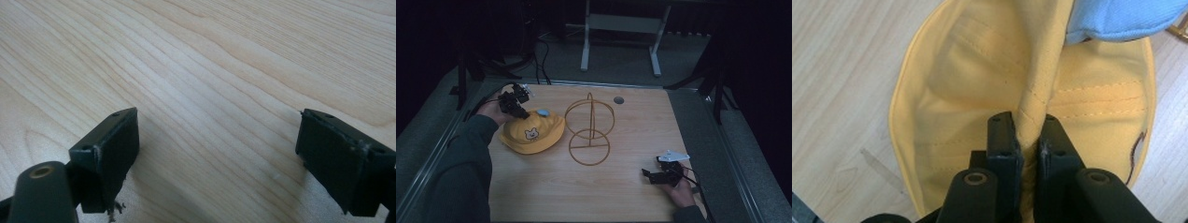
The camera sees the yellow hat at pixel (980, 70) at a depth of 15.1 cm.
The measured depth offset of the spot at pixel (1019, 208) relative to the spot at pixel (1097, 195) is 2.2 cm.
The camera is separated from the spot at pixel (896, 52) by 26.6 cm.
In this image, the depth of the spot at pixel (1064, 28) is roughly 9.6 cm.
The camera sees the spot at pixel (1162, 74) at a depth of 22.9 cm.
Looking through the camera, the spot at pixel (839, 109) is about 27.0 cm away.
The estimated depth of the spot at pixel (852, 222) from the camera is 26.0 cm.
